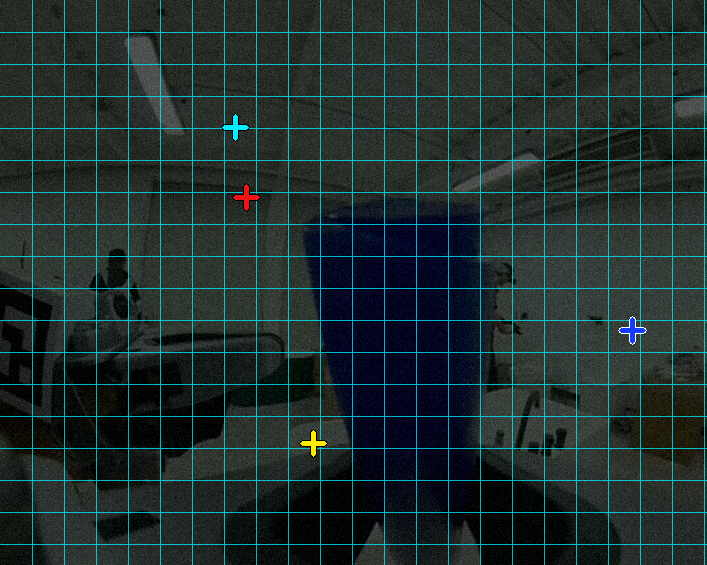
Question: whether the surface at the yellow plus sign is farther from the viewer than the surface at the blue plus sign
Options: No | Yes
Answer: No

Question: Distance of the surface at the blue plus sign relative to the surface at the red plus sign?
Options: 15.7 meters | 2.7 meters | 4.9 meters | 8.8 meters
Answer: 4.9 meters

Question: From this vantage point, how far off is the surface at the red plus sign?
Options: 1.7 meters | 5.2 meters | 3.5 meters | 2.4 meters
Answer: 3.5 meters

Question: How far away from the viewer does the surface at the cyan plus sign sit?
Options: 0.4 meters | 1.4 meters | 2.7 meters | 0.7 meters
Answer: 2.7 meters

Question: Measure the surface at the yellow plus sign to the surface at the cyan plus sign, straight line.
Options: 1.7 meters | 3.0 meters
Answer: 3.0 meters

